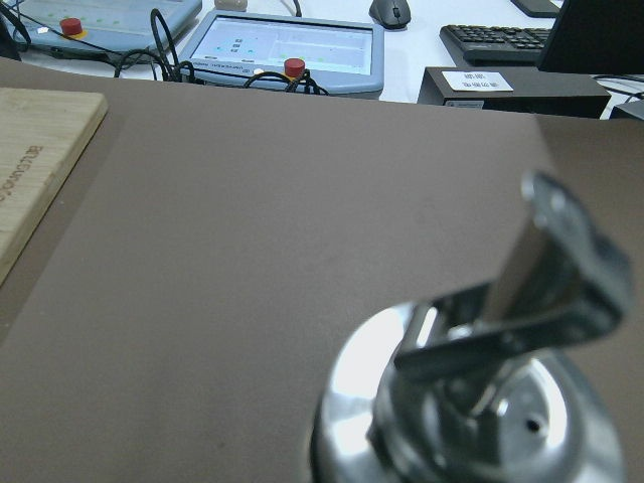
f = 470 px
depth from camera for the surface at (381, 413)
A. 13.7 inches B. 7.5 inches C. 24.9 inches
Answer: B.
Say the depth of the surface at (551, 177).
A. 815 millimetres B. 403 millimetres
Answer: B.
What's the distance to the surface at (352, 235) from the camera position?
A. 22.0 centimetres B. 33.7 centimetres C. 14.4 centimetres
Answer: B.
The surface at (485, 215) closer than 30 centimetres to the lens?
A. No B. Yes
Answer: A.
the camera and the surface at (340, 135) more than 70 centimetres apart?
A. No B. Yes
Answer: A.
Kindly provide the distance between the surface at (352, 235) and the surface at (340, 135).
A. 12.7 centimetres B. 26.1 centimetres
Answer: A.
